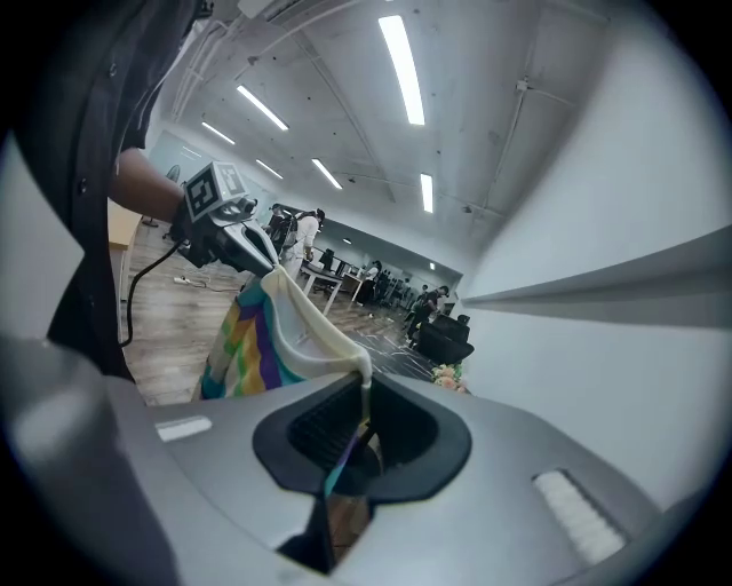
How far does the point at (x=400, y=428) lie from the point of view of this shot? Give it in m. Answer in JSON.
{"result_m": 0.076}
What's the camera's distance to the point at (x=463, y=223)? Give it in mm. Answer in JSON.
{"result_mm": 3741}
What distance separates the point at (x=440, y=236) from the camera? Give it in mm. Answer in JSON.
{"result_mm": 4302}
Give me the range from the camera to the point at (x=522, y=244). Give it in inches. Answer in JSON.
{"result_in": 56.4}
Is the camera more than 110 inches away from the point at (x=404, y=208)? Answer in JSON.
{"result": true}
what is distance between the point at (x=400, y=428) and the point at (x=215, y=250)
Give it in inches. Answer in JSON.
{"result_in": 13.0}
